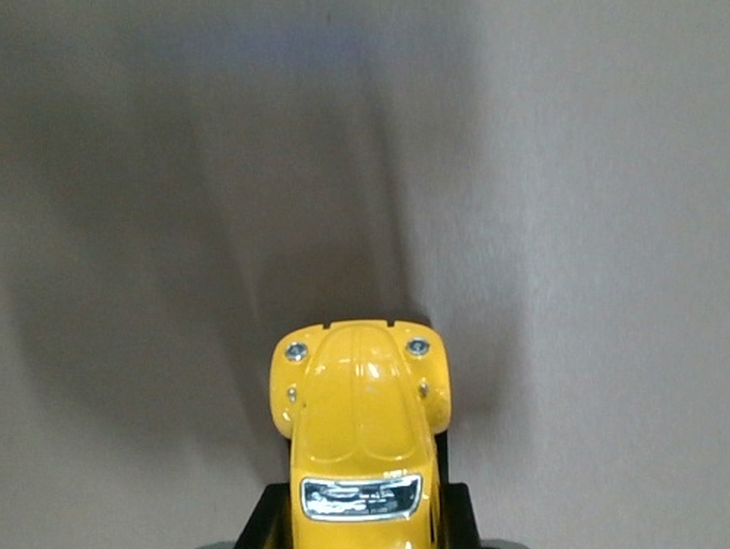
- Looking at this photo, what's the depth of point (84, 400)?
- Approx. 15.9 cm
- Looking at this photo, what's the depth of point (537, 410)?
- Approx. 15.8 cm
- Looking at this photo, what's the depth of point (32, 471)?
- Approx. 16.3 cm
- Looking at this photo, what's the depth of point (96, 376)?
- Approx. 15.8 cm
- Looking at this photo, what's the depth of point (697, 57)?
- Approx. 14.0 cm
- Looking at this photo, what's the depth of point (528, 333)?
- Approx. 15.4 cm
